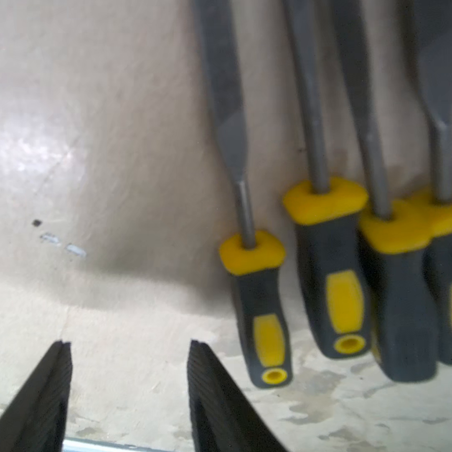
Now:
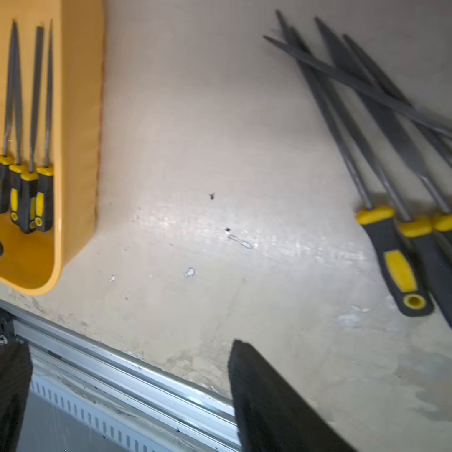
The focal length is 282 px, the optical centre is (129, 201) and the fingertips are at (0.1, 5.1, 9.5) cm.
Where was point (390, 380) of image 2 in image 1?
[266, 400]
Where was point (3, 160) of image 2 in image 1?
out of view
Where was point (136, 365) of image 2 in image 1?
out of view
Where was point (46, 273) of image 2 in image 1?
out of view
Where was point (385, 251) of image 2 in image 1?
[330, 272]
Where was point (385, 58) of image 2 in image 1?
out of view
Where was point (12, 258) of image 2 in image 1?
out of view
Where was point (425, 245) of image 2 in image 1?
[406, 263]
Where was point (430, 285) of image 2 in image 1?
[382, 323]
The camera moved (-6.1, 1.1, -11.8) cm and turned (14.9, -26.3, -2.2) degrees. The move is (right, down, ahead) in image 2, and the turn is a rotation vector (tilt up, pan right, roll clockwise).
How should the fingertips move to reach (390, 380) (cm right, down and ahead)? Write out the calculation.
In image 1: (266, 400)
Lens distortion: small
With the camera's turn undone = (266, 400) rotated by (-14.9, 26.3, 2.2) degrees = (600, 746)
Parallax in y = 746 − 380 = 366 px
Pixels from centre = 746 − 201 = 545 px
Depth = (focal length × move down − pixels from centre × move ahead) / parallax = (282 × 1.1 − 545 × (-11.8)) / 366 = (310.2 − (-6431)) / 366 = 6741.2 / 366 = 18.4 cm
Right of the camera ≈ 17.1 cm
Down from the camera ≈ 11.0 cm
Offset = (right, down, depth) − fingertips = (17.1, 11.0, 18.4) − (0.1, 5.1, 9.5) = (17.0, 5.9, 8.9) cm
Between the fingers? no
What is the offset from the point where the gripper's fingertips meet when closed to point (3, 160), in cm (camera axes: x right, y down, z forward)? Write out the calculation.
In image 1: out of view, so can't triangulate
Depth by eye ≈ 28.7 cm
Right of the camera ≈ -12.8 cm
Down from the camera ≈ -3.9 cm
Offset = (right, down, depth) − fingertips = (-12.8, -3.9, 28.7) − (0.1, 5.1, 9.5) = (-12.9, -9.0, 19.2) cm
Between the fingers? no
